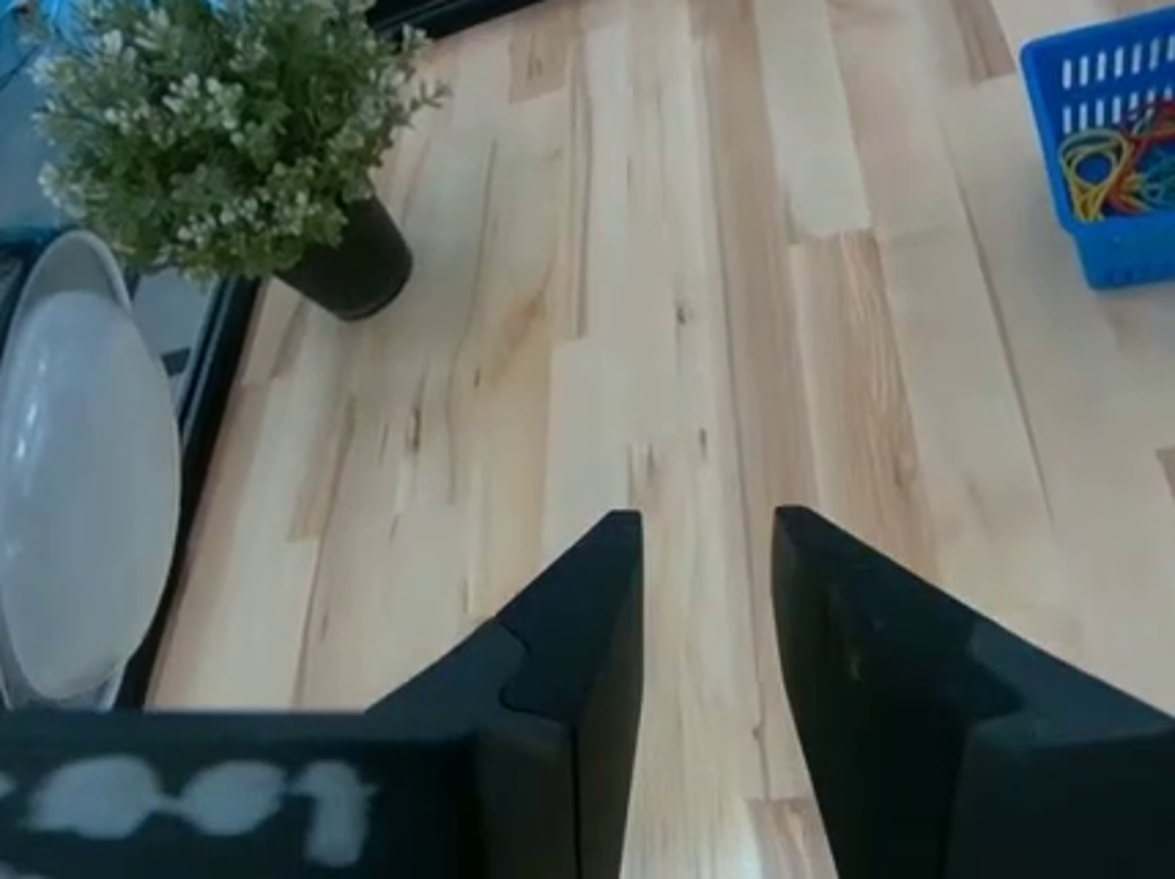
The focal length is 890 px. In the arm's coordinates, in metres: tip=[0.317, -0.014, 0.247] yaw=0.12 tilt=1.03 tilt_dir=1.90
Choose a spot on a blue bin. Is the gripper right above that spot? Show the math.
Blue bin: pixel (1116, 67)
Where the gripper would land: (915, 871)
Gap right in the picture ≈ 0.151 m
Gap up in the picture ≈ 0.305 m
Picture right, in the arm's axes = (cos(yaw), sin(yaw)) = (cos(0.12), sin(0.12)) = (0.993, 0.120)
Picture up, in the arm's axes = (-sin(yaw), cos(yaw)) = (-0.120, 0.993)
Move = gap right × picture right + gap up × picture up = 0.151 × (0.993, 0.120) + 0.305 × (-0.120, 0.993) = (0.113, 0.321) m
New position = tip + move = (0.317, -0.014) + (0.113, 0.321) = (0.430, 0.307) m
Distance to move = √(0.113² + 0.321²) = 0.340 m
Lined up (within 0.02 m)? 0.340 ≥ 0.02, so no
